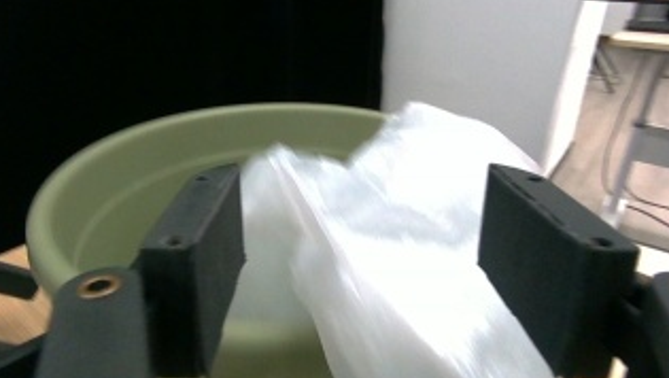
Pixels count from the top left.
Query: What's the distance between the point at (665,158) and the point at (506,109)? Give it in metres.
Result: The distance is about 0.57 m.
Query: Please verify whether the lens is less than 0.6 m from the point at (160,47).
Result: no
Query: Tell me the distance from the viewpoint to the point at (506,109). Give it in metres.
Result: Somewhere near 1.83 m.
